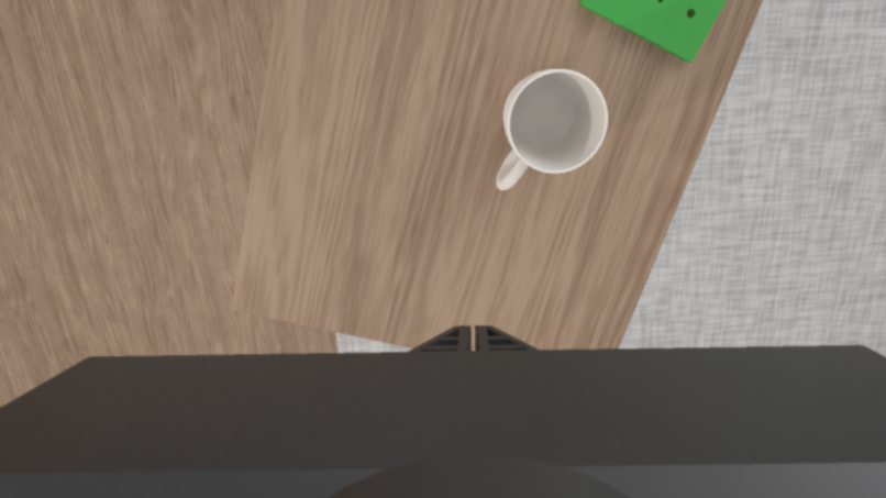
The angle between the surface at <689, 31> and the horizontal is 0 deg.
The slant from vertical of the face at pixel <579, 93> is 6 deg.
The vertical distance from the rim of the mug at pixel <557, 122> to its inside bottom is 0.08 meters.
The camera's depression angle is 71 deg.
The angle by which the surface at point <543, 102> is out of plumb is 90 deg.
